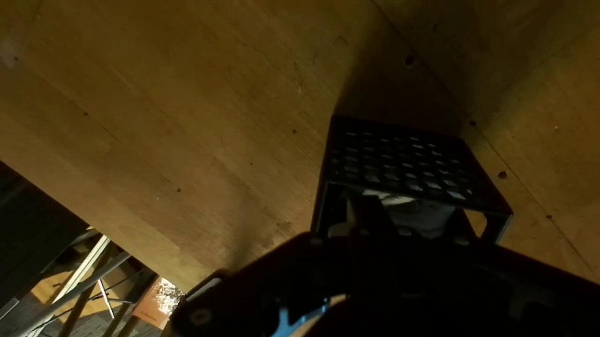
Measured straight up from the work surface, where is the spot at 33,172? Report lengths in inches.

0.0 inches

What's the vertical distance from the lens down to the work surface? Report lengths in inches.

13.3 inches

